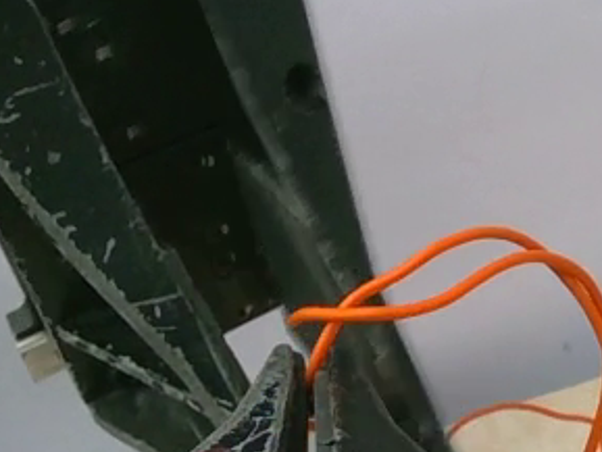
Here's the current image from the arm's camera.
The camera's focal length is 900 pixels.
the surface at (573, 123) z distance from camera (cm) = 62.8
the surface at (367, 151) z distance from camera (cm) = 63.6
the surface at (26, 165) z distance from camera (cm) = 15.6
the surface at (409, 282) z distance from camera (cm) = 68.0
